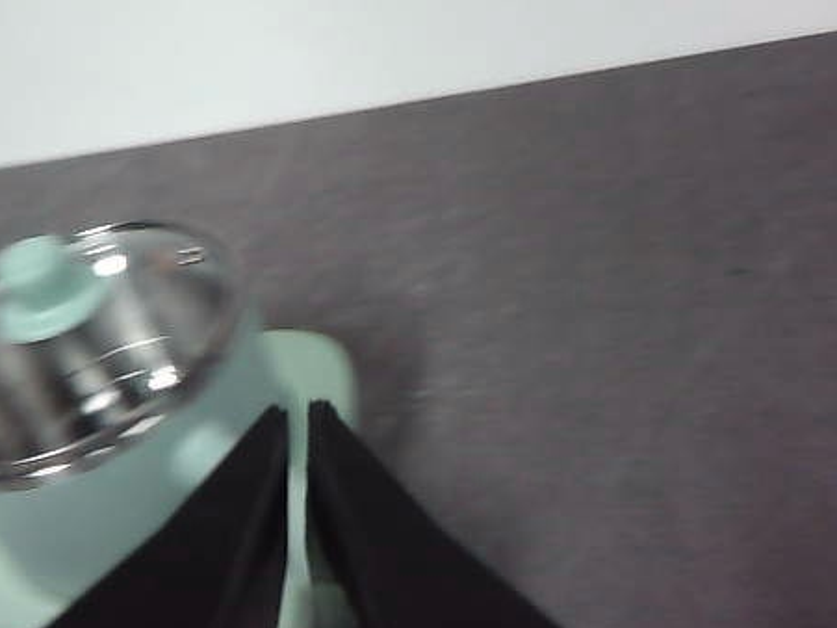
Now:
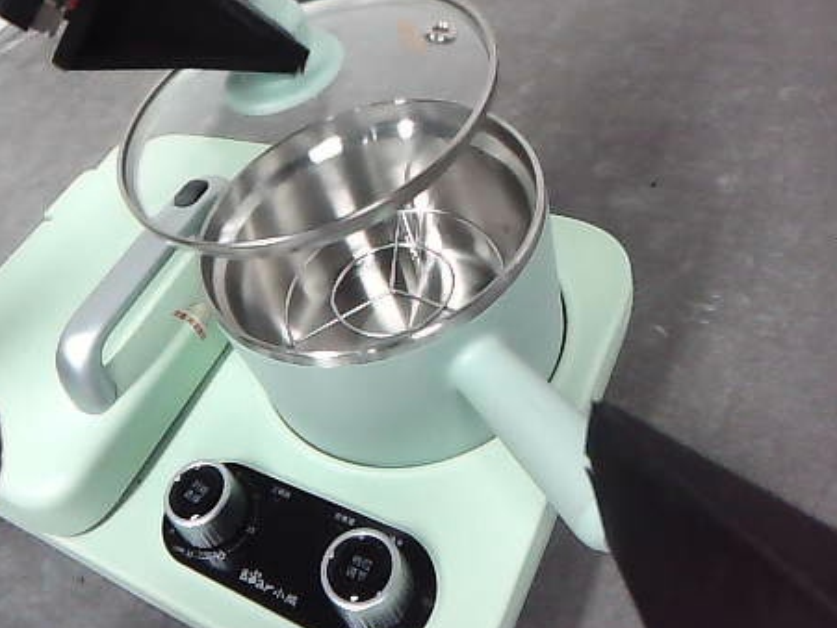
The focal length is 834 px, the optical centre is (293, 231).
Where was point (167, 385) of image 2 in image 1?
out of view
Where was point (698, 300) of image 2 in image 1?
[414, 388]
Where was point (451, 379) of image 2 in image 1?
[180, 475]
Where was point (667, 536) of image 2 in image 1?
on the gripper
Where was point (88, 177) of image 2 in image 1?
out of view
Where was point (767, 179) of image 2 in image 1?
[450, 282]
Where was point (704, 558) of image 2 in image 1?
on the gripper
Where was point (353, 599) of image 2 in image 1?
out of view
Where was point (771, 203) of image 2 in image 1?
[456, 300]
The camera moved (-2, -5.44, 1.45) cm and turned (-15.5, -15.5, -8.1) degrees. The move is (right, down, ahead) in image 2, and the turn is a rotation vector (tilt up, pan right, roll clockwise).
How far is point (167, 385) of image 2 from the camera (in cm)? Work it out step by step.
Same point in image 1: out of view, so can't triangulate
Estimated depth ≈ 42.2 cm
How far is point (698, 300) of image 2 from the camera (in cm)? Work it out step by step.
Same point in image 1: (414, 388)
Lens distortion: small
With the camera's turn undone = (414, 388) rotated by (15.5, 15.5, 8.1) degrees = (647, 196)
Parallax in y = 196 - 300 = -104 px
Pixels from centre = 196 - 231 = -35 px
Depth = (focal length · move down - pixels from centre · move ahead) / parallax = (834 · (-5.44) - (-35) · 1.45) / (-104) = (-4536.96 - (-50.75)) / (-104) = -4486.21 / (-104) = 43.1 cm
